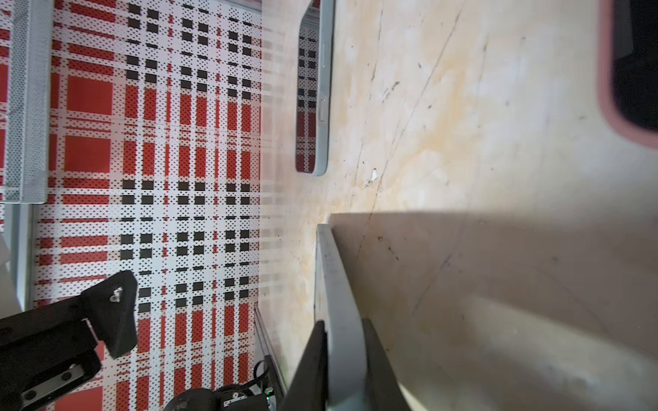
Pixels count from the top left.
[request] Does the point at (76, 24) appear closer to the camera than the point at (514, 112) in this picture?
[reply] No.
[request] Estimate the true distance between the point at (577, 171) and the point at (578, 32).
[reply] 3.4 centimeters.
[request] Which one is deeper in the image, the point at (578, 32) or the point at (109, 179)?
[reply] The point at (109, 179).
